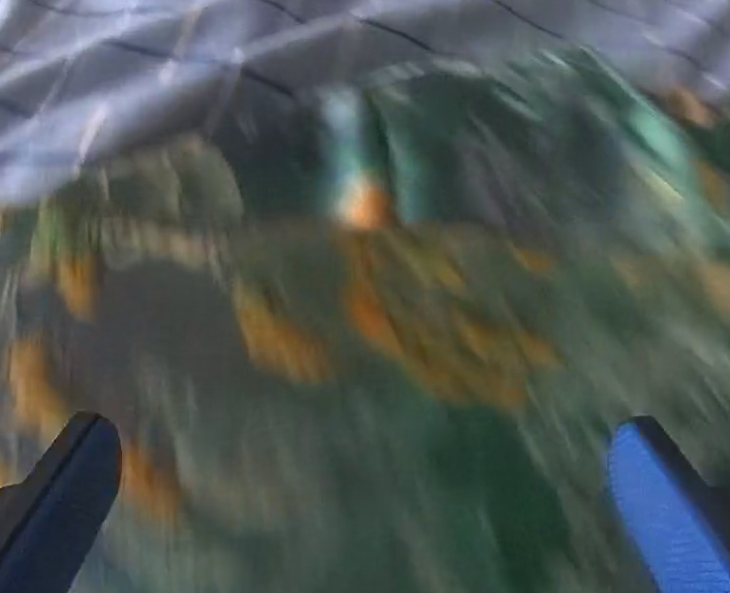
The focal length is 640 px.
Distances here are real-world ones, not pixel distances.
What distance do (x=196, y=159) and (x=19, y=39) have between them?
0.18 m

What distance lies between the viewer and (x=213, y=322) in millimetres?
171

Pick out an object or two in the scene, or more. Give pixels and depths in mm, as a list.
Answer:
- garment (466, 345): 178 mm

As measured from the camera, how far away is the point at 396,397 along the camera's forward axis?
16.6 cm

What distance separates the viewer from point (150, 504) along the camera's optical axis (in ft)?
0.45

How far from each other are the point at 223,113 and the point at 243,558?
0.16m

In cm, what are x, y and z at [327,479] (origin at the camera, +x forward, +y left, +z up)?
(14.9, 0.9, -4.4)

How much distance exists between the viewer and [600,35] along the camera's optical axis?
1.181 feet

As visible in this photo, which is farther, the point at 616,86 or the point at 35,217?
the point at 616,86

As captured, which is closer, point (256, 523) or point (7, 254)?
point (256, 523)

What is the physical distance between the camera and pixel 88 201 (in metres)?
0.19

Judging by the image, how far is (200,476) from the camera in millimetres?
144

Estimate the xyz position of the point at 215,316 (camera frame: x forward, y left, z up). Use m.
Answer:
(0.172, 0.041, -0.006)

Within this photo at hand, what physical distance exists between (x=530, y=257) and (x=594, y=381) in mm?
47

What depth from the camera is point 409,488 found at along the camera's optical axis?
15.2 centimetres

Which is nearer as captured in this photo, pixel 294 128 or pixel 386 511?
pixel 386 511

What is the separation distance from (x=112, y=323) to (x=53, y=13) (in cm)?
24.8

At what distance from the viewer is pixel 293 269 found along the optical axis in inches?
7.34
